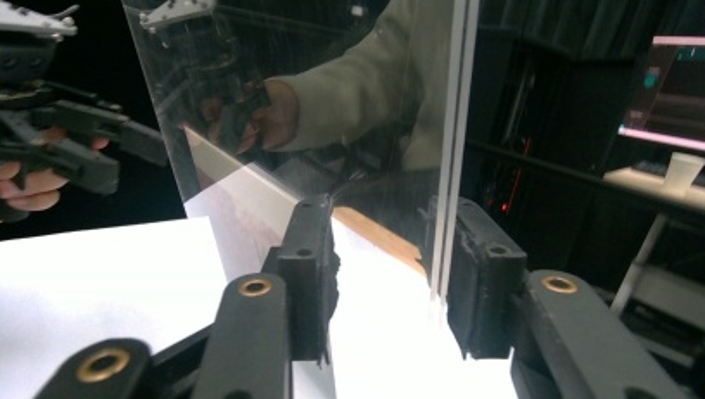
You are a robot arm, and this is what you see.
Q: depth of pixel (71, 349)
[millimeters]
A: 335 millimeters
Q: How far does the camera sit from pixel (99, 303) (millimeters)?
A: 396 millimeters
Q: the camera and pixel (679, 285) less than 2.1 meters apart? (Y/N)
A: Y
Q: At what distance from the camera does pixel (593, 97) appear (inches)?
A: 63.9 inches
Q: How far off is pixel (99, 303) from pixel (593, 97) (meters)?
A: 1.879 meters
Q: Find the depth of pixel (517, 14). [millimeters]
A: 1755 millimeters
